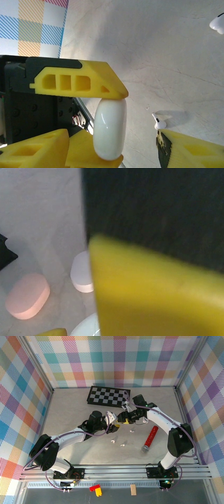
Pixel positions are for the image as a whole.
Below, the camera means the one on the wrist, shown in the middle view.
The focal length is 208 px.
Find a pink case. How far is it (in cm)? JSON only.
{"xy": [27, 296], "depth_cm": 25.2}
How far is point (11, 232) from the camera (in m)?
0.36
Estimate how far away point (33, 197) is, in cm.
42.8
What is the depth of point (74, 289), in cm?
28.8
